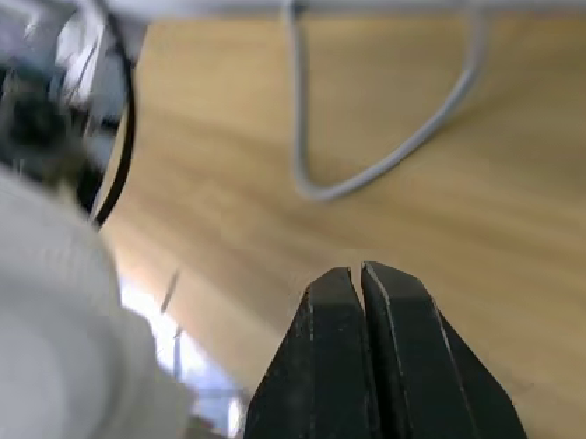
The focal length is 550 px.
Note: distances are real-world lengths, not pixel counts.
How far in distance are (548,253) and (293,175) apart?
8.69 inches

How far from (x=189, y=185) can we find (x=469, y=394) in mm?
538

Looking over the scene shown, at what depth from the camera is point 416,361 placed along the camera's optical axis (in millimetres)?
66

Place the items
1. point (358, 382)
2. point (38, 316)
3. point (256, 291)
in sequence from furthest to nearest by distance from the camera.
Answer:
point (256, 291)
point (38, 316)
point (358, 382)

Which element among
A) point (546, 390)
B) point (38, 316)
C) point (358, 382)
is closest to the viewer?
point (358, 382)

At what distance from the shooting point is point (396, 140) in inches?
14.25

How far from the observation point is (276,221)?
45.1 cm

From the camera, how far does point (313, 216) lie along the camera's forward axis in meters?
0.416

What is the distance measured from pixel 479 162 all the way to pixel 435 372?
0.886 feet

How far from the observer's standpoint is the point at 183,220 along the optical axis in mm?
575

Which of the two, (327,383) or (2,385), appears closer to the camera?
(327,383)

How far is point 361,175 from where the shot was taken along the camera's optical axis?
37.5 centimetres

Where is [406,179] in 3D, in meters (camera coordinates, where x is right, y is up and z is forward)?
(0.074, 0.026, 0.351)

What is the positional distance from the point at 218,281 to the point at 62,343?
15.98 inches

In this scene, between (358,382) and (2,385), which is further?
(2,385)

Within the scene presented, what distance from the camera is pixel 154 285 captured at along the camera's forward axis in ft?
1.946

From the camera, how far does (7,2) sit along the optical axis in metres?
1.022

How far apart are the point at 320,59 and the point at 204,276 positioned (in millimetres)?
227

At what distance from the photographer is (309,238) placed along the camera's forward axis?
41.5 centimetres

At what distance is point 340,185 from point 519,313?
0.521 feet

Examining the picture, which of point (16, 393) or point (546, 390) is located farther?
point (546, 390)

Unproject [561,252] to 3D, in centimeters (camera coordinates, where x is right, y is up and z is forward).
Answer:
(13.5, -1.6, 26.7)

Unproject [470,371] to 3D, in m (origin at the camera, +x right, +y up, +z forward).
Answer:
(0.022, -0.019, 0.067)
